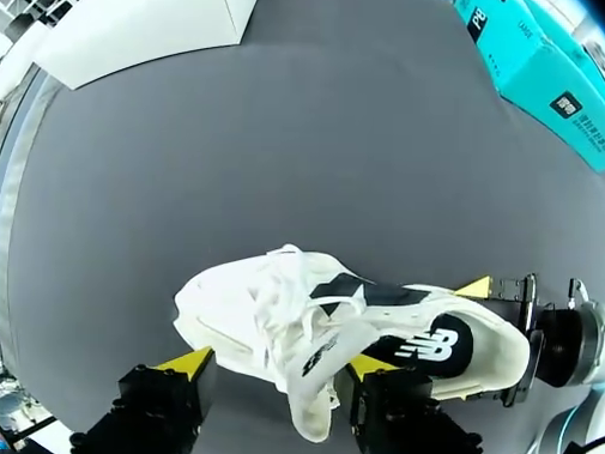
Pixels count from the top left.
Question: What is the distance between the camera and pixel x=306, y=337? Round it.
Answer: Roughly 15 centimetres

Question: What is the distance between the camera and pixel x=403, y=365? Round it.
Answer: Roughly 18 centimetres

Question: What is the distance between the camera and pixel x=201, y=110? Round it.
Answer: Roughly 27 centimetres

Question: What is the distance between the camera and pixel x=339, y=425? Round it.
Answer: Roughly 21 centimetres

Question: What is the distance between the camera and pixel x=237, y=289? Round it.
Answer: Roughly 17 centimetres

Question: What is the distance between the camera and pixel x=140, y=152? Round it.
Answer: Roughly 26 centimetres

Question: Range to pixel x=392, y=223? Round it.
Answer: Roughly 24 centimetres

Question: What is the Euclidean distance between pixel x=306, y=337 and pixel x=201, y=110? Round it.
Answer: Roughly 27 centimetres

